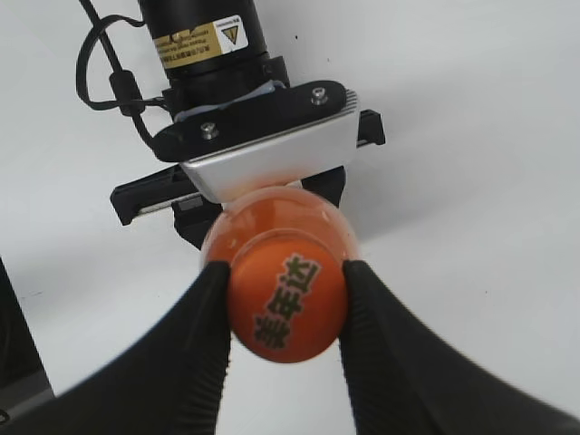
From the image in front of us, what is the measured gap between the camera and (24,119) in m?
0.34

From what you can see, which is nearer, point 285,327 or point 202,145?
point 285,327

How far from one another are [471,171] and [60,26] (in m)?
0.33

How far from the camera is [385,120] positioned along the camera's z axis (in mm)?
349

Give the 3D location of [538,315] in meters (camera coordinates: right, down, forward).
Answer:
(0.193, 0.090, 0.351)

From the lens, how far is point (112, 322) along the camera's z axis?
338mm

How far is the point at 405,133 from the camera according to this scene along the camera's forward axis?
350mm

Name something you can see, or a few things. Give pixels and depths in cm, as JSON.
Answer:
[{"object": "cap", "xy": [288, 308], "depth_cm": 10.4}]

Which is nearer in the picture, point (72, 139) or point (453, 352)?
point (453, 352)

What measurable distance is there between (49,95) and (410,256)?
30.0 centimetres

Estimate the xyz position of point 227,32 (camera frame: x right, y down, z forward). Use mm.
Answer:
(-30, -78, 206)

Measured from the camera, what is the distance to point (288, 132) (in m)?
0.16

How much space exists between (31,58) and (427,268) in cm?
34.0

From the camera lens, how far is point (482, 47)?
1.153ft

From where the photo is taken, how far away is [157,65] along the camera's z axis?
33.4cm

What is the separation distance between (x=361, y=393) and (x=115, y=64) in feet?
0.80

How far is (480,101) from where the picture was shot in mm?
352

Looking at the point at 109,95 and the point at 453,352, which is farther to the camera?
the point at 109,95
